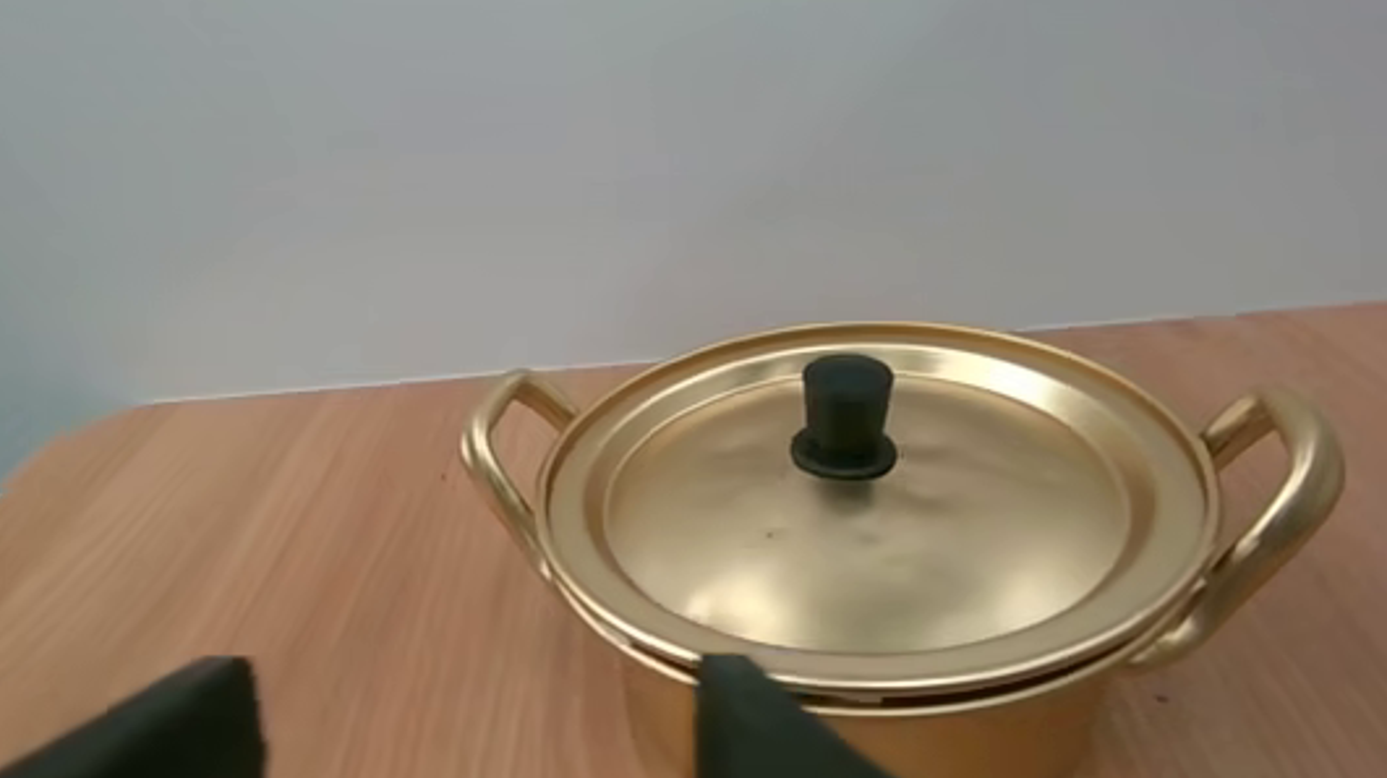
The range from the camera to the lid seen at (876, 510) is 24 cm.
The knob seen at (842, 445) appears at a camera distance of 26 cm.
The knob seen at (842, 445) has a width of 2 cm.
